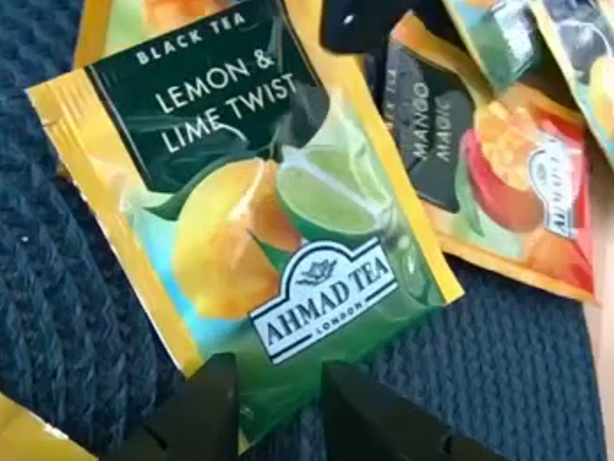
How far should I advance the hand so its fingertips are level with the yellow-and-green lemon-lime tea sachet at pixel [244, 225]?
0.7 centimeters

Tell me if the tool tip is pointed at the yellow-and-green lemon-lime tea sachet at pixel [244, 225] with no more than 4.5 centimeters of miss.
yes

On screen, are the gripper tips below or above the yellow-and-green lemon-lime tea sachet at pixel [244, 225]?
below

